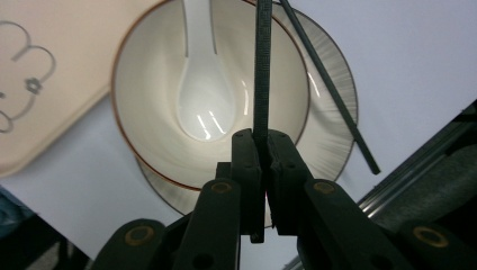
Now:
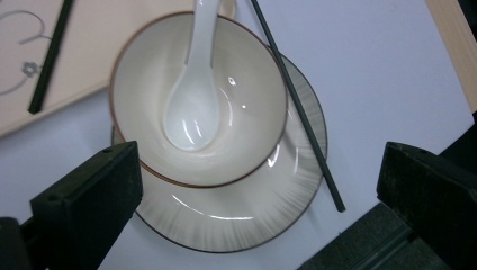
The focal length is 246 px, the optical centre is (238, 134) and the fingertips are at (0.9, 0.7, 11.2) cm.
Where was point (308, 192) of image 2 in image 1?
[340, 160]
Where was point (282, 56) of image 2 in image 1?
[296, 12]
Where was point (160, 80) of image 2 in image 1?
[164, 71]
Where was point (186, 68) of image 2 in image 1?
[188, 59]
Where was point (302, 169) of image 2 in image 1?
[330, 134]
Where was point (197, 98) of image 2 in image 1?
[208, 85]
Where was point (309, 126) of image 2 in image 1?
[334, 87]
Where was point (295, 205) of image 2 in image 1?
[327, 174]
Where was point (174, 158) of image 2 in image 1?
[194, 150]
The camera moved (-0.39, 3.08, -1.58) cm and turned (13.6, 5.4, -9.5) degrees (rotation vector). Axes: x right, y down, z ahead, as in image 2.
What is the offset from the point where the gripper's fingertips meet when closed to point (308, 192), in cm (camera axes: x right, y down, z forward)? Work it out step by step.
Same point in image 1: (340, 160)
Lens distortion: small
Corrected for the turn = (340, 160) rotated by (-13.6, -5.4, 9.5) degrees = (309, 235)
Disparity in y = 235 - 192 = 43 px
Pixels from centre = 235 - 134 = 101 px
Depth = (focal length * move down - pixels from centre * move ahead) / disparity = (246 * 3.08 - 101 * (-1.58)) / 43 = (757.68 - (-159.58)) / 43 = 917.26 / 43 = 21.3 cm
Right of the camera ~ 6.2 cm
Down from the camera ~ 5.1 cm
From the fingertips = (right, down, depth) - fingertips = (6.2, 5.1, 21.3) - (0.9, 0.7, 11.2) = (5.3, 4.4, 10.1) cm
Is that point where the fingertips would close? no
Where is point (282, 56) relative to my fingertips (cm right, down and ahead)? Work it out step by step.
Same point in image 1: (296, 12)
Lens distortion: small
Corrected for the turn = (296, 12) rotated by (-13.6, -5.4, 9.5) degrees = (281, 88)
Disparity in y = 88 - 56 = 32 px
Pixels from centre = 88 - 134 = -46 px
Depth = (focal length * move down - pixels from centre * move ahead) / disparity = (246 * 3.08 - (-46) * (-1.58)) / 32 = (757.68 - 72.68) / 32 = 685 / 32 = 21.4 cm
Right of the camera = (x - centre x) * depth / focal length = (282 - 238) * 21.4 / 246 = 3.8 cm
Down from the camera = (y - centre y) * depth / focal length = (56 - 134) * 21.4 / 246 = -6.8 cm
From the fingertips = (right, down, depth) - fingertips = (3.8, -6.8, 21.4) - (0.9, 0.7, 11.2) = (2.9, -7.5, 10.2) cm
Is that point where the fingertips would close? no
